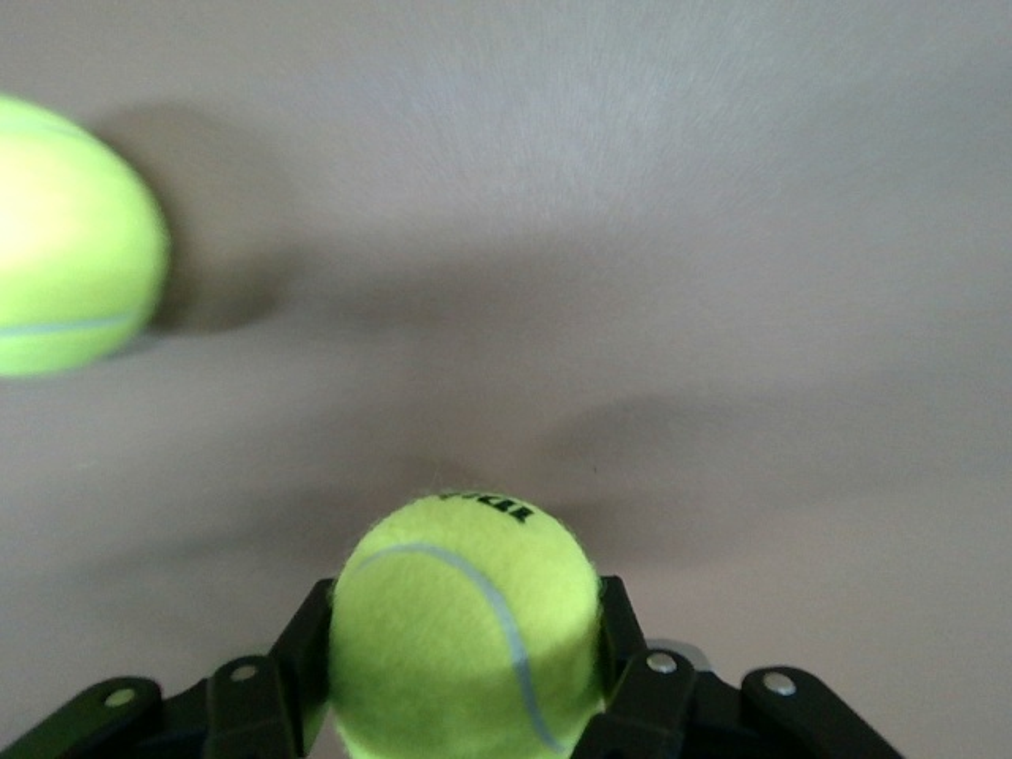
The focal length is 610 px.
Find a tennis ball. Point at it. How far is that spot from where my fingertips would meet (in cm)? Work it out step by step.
Where the fingertips would meet: at (469, 604), depth ≈ 16.4 cm
Tennis ball: at (465, 620), depth ≈ 12.5 cm
Forward = object depth − fingertip depth = 12.5 − 16.4 = -3.9 cm
Right of the fingertips ≈ 0.2 cm
Down from the fingertips ≈ -1.1 cm
Distance = √(forward² + right² + down²) = √((-3.9)² + 0.2² + (-1.1)²) = 4.1 cm
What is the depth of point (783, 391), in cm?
20.2
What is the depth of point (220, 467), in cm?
20.8
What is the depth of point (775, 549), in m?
0.219
